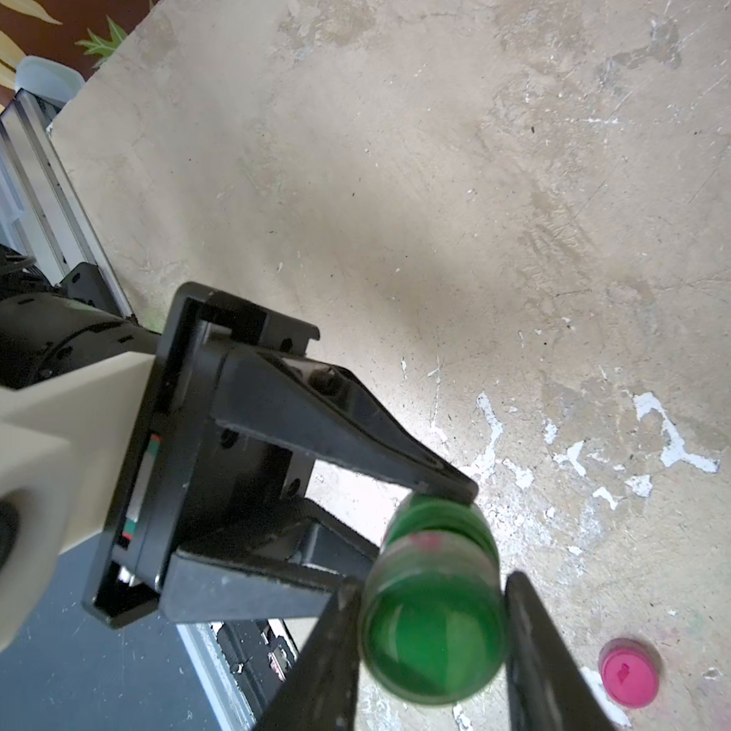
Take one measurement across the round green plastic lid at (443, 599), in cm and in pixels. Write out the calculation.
Actual size ≈ 3.0 cm
Edges: (362, 599), (504, 599)
Size in the image = 504 - 362 = 142 px
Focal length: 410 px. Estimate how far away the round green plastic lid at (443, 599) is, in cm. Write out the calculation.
Depth = focal length · actual size / size in the image = 410 · 3.0 / 142 = 8.7 cm
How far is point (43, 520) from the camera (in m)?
0.074
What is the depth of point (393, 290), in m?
0.318
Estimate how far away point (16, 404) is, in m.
0.080
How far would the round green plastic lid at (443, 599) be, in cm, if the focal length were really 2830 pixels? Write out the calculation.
Depth = focal length · actual size / size in the image = 2830 · 3.0 / 142 = 59.8 cm
